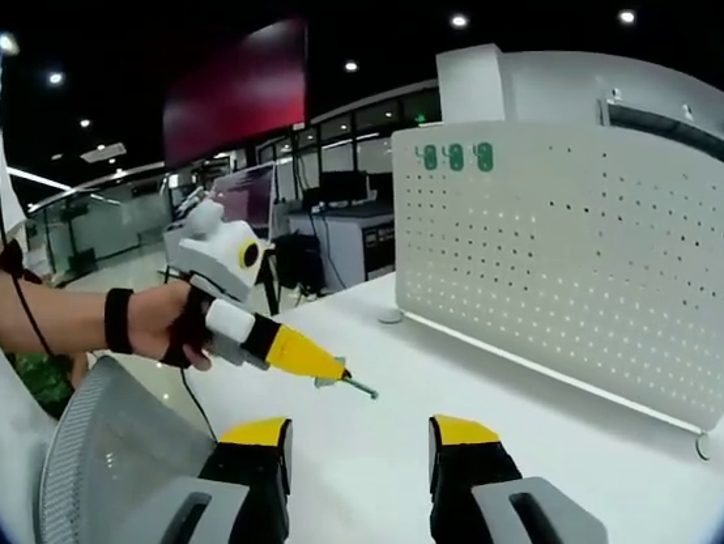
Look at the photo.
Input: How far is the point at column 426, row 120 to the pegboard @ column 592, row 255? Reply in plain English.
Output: Straight line: 3.80 meters.
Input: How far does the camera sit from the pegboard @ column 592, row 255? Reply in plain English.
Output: That's 0.27 meters.
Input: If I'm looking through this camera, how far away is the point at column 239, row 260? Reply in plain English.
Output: It's 0.23 meters away.
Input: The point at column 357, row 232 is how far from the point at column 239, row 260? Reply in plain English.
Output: Around 2.17 meters.
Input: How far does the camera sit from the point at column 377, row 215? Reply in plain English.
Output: About 2.52 meters.
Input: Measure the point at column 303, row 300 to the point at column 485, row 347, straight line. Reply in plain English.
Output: ~2.29 meters
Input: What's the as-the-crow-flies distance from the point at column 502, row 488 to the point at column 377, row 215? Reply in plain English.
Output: About 2.55 meters, straight-line.
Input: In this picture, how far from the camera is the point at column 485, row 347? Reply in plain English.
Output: 0.44 meters.
